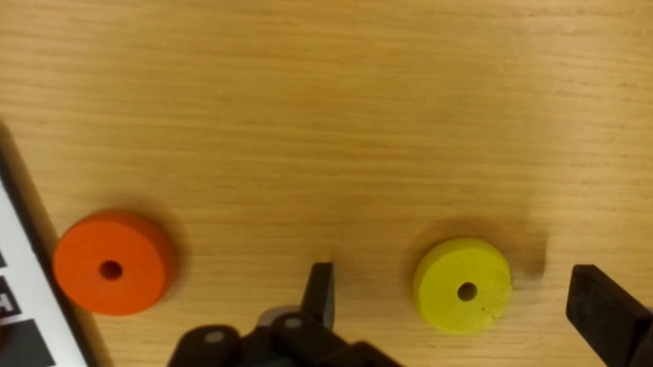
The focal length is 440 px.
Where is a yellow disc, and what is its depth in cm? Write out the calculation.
Position in the image: (462, 280)
Opposite edges: (414, 292), (510, 280)
Span in pixels = sqrt((510 - 414)**2 + (292 - 280)**2) = 97 px
Real span ~ 3.5 cm
Distance = focal length * real span / span in pixels = 440 * 3.5 / 97 = 15.9 cm
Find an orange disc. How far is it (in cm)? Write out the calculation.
Position in the image: (113, 253)
Opposite edges: (90, 310), (138, 215)
Span in pixels = sqrt((138 - 90)**2 + (310 - 215)**2) = 106 px
Real span ~ 3.7 cm
Distance = focal length * real span / span in pixels = 440 * 3.7 / 106 = 15.4 cm
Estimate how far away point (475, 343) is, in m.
0.18
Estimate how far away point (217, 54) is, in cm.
13.8
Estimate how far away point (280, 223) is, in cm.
15.8
